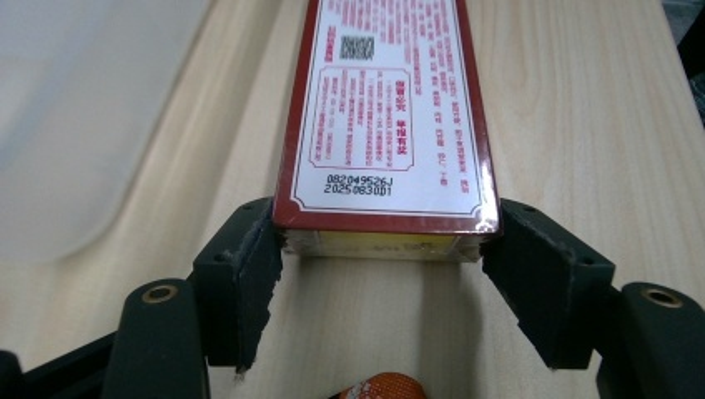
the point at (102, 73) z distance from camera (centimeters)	14.4
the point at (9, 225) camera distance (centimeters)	11.8
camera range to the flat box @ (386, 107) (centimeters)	9.6
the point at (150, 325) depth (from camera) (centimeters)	5.5
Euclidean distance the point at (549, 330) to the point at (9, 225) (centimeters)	16.0
